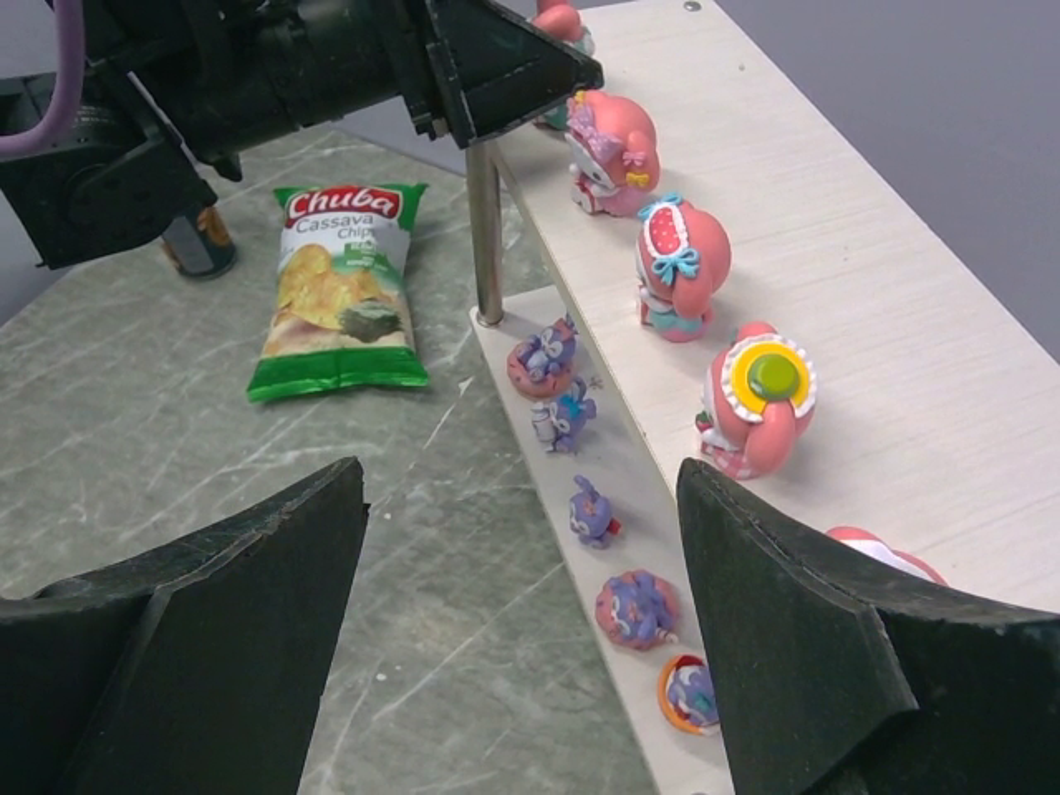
The longest visible dimension of the pink figurine seen at (x=608, y=128) is two inches.
Of the pink toy seen at (x=683, y=244) and the dark can seen at (x=196, y=240), the one with the larger depth is the dark can.
Between the pink figurine seen at (x=608, y=128) and the green chip bag seen at (x=340, y=332), the one more in the foreground is the pink figurine.
